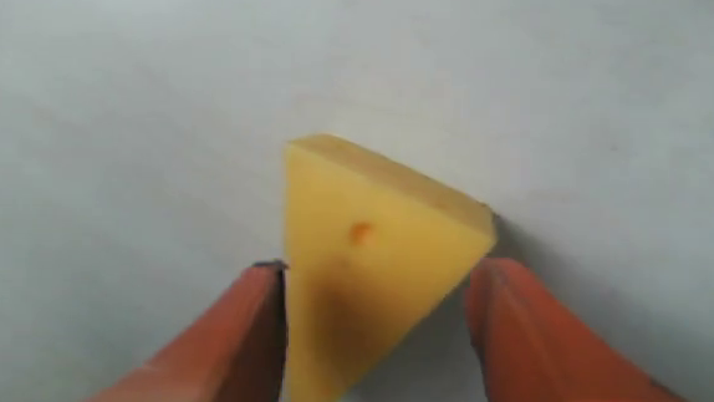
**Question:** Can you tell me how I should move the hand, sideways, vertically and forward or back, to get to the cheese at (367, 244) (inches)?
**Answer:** 0.2 inches left, then 0.1 inches up, then 0.8 inches forward

